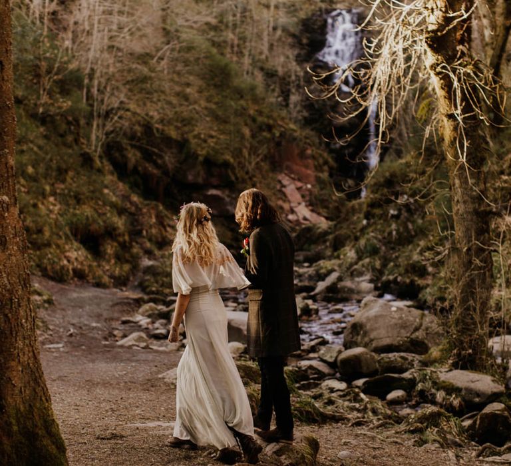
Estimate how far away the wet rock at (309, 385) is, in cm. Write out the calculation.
Edges: (296, 387), (321, 383)
True span ≈ 38.5 cm
Apparent span = √((321 - 296)² + (387 - 383)²) = 25 px
Focal length ≈ 580 px
Distance from the camera = focal length × true span / apparent span = 580 × 38.5 / 25 = 893.2 cm
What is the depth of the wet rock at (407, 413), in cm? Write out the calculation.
Edges: (400, 416), (414, 409)
True span ≈ 21.7 cm
Apparent span = √((414 - 400)² + (416 - 409)²) = 16 px
Distance from the camera = focal length × true span / apparent span = 580 × 21.7 / 16 = 786.6 cm
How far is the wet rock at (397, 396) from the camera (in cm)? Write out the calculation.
Edges: (385, 397), (407, 396)
True span ≈ 31.0 cm
Apparent span = √((407 - 385)² + (397 - 396)²) = 22 px
Distance from the camera = focal length × true span / apparent span = 580 × 31.0 / 22 = 817.3 cm
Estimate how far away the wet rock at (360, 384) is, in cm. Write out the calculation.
Edges: (351, 385), (369, 379)
True span ≈ 28.9 cm
Apparent span = √((369 - 351)² + (385 - 379)²) = 19 px
Distance from the camera = focal length × true span / apparent span = 580 × 28.9 / 19 = 882.2 cm
